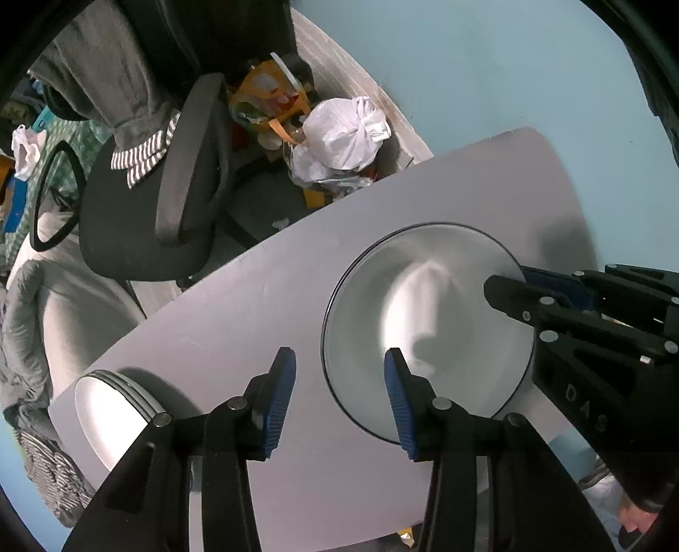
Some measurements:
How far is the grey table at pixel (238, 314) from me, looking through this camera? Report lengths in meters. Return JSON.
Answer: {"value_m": 0.206}
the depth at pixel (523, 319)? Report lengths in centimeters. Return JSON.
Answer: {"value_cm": 9.6}
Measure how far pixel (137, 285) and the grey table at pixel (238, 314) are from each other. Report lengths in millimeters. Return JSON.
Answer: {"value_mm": 1027}
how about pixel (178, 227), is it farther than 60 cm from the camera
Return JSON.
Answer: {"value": false}
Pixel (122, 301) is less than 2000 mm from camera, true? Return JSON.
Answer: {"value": true}
